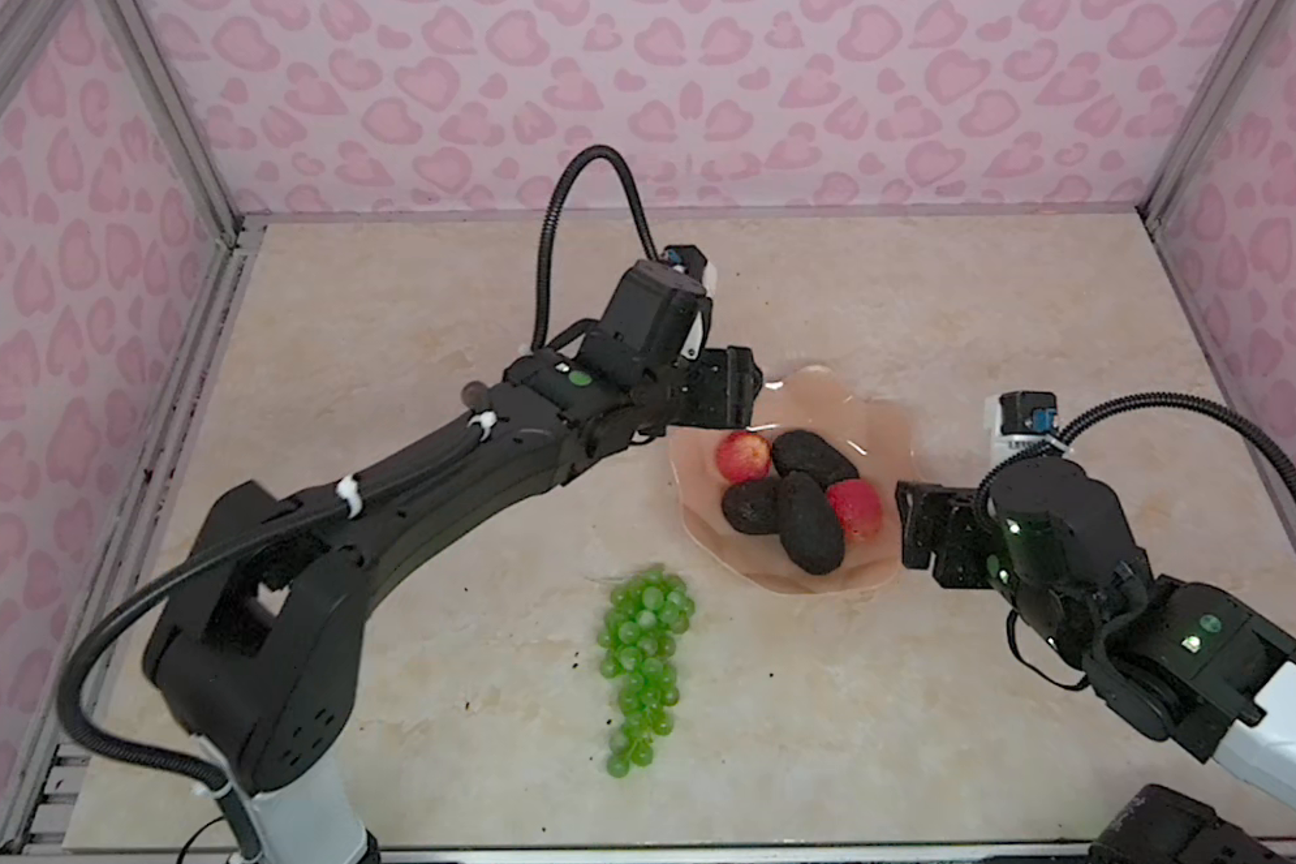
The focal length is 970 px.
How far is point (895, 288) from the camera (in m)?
1.157
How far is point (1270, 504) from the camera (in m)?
1.009
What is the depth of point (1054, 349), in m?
1.099
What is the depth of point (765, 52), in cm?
109.2
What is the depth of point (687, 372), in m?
0.765
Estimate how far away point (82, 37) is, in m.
0.985
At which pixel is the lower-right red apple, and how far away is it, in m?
(860, 511), 0.900 m
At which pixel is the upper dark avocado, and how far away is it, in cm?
(750, 506), 91.6 cm
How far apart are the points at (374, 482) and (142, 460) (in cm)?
69.1
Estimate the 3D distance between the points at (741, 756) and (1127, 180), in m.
0.864
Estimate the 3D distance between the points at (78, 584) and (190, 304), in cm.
36.2
